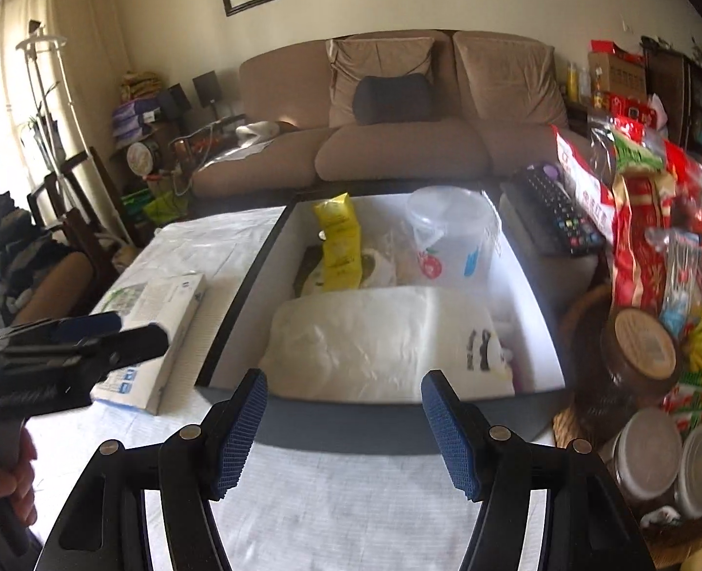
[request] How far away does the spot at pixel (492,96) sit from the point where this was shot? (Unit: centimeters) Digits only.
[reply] 111.1
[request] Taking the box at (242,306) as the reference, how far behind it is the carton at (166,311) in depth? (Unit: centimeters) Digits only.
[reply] 13.4
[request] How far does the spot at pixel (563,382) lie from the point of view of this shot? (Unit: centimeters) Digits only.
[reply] 16.6
